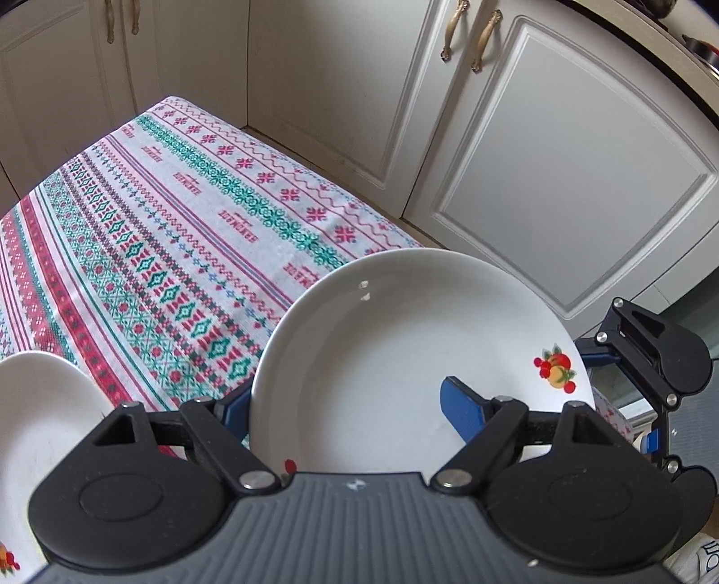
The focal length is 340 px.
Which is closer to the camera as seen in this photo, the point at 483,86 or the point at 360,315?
the point at 360,315

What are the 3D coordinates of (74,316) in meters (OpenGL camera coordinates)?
(-0.194, -0.009, -0.170)

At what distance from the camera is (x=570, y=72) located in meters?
0.38

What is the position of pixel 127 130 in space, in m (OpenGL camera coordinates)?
(-0.249, 0.188, -0.265)

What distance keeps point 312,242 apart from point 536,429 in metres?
0.18

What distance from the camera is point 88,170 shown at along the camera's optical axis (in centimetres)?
23.2

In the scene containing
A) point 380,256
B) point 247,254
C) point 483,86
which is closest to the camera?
point 380,256

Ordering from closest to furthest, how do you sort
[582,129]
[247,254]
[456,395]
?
[456,395]
[247,254]
[582,129]

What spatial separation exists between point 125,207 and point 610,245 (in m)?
0.79

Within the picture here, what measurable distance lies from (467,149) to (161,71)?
776mm

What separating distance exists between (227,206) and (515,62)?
0.55m

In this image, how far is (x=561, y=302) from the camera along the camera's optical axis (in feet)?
2.38

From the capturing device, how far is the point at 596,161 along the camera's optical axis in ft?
1.50

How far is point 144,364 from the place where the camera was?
16.8 cm

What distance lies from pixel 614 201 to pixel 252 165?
628 millimetres

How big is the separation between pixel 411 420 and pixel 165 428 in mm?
107

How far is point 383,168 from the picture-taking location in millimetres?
795

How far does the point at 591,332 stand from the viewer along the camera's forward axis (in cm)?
70.5

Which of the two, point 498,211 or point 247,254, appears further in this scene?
point 498,211

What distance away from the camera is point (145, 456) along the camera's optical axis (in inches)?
2.40

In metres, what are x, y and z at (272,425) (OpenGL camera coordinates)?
(-0.034, -0.050, -0.127)

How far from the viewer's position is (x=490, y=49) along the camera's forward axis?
44.0cm
